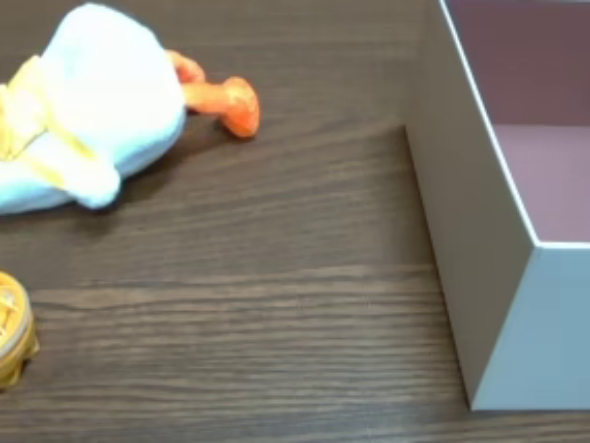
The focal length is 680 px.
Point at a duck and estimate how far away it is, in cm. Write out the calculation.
Position in the image: (77, 125)
Edges: (43, 53), (113, 198)
Size in pixels = √((113 - 43)² + (198 - 53)²) = 161 px
Real size ≈ 7.5 cm
Depth = focal length × real size / size in pixels = 680 × 7.5 / 161 = 31.7 cm
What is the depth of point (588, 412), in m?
0.26
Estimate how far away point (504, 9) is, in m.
0.33
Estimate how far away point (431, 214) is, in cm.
32.2
